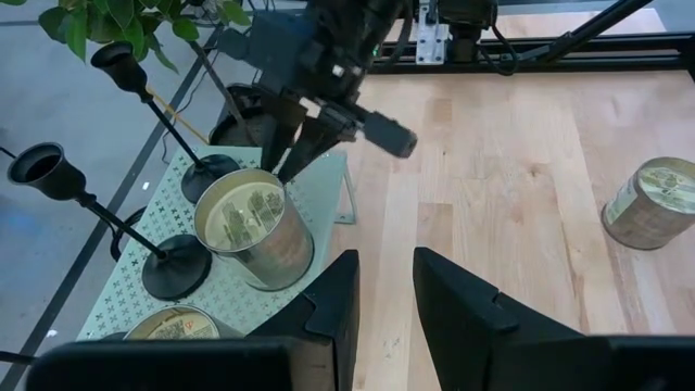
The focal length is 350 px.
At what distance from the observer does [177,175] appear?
16.67 inches

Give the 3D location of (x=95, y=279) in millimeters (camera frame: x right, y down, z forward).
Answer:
(-1108, 348, 1509)

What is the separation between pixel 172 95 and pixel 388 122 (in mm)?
2238

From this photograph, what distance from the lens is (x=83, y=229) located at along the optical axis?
1666 millimetres

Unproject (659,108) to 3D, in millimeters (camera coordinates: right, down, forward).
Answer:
(486, -144, 547)

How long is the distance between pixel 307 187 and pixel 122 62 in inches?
7.78

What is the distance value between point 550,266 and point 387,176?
0.25m

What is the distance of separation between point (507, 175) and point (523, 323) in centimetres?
50.3

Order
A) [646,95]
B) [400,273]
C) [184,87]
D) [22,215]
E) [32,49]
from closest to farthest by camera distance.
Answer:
[400,273]
[646,95]
[22,215]
[184,87]
[32,49]

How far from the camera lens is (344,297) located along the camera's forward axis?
2.87 inches

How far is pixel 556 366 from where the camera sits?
0.04m

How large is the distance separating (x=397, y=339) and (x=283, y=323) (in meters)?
0.39

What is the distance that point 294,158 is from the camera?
0.30 m

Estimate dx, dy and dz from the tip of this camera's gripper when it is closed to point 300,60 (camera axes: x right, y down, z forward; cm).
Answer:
(-4.4, -11.4, 12.9)

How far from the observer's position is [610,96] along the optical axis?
572mm

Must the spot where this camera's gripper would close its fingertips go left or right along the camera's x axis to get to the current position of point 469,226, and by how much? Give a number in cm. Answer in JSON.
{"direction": "right", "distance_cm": 15.4}

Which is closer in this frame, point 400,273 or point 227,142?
point 400,273

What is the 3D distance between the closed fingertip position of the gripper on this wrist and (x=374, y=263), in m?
0.37

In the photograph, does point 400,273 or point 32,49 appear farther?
point 32,49

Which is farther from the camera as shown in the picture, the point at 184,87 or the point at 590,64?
the point at 184,87

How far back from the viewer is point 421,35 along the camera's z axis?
0.69m

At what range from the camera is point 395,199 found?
1.716 feet

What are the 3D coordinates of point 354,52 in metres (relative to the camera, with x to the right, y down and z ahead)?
(0.003, -0.108, 0.258)

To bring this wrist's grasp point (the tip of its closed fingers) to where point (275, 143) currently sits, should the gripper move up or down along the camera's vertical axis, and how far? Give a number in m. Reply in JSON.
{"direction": "up", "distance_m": 0.067}

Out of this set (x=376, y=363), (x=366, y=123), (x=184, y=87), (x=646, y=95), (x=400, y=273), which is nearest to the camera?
(x=366, y=123)

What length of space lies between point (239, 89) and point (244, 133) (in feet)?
0.60

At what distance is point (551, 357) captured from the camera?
0.04m
